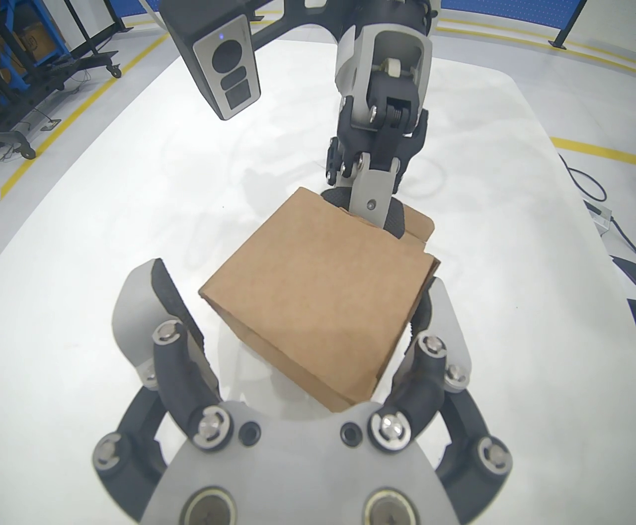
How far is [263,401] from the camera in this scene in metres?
0.154

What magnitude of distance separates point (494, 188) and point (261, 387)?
30.4 centimetres

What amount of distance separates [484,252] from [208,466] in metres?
0.252

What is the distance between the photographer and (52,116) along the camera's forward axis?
153.2 cm

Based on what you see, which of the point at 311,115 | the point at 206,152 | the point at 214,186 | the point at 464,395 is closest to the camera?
the point at 464,395

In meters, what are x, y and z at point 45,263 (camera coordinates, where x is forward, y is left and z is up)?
(0.202, 0.237, 0.003)

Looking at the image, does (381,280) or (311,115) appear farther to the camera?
(311,115)

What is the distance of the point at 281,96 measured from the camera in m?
0.330

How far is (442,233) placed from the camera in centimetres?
22.1

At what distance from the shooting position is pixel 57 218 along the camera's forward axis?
0.227 meters

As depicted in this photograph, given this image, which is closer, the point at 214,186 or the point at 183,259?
the point at 183,259

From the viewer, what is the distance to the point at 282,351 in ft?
0.301

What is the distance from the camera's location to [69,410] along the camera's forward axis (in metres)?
0.147

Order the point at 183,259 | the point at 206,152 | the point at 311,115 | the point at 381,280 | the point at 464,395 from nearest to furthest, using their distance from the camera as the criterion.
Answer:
the point at 464,395 → the point at 381,280 → the point at 183,259 → the point at 206,152 → the point at 311,115

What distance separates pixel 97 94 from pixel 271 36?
2431mm

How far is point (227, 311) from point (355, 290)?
2.19 inches

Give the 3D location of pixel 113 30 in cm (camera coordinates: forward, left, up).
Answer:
(230.1, 210.5, 261.4)

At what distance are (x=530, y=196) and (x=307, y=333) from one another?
0.307 metres

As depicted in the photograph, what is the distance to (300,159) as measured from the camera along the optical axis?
26.7cm

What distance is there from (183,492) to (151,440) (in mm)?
34

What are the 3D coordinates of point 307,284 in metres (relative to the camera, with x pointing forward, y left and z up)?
(0.105, -0.002, -0.008)

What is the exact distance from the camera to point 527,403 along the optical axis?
0.495 ft

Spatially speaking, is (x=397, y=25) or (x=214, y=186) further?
(x=214, y=186)
